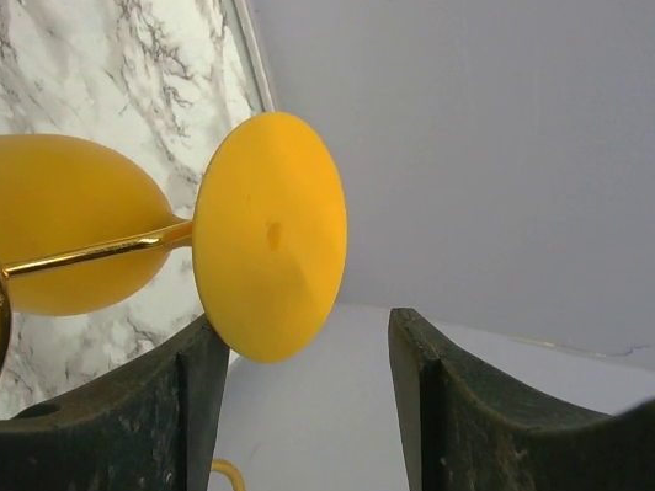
- depth at the point at (15, 323): 378 millimeters
- depth at the point at (346, 481): 468 millimeters
- depth at the point at (426, 38): 451 millimeters
- depth at the point at (329, 436): 517 millimeters
- depth at the point at (122, 115): 429 millimeters
- depth at the point at (445, 255): 569 millimeters
- depth at the point at (11, 57): 354 millimeters
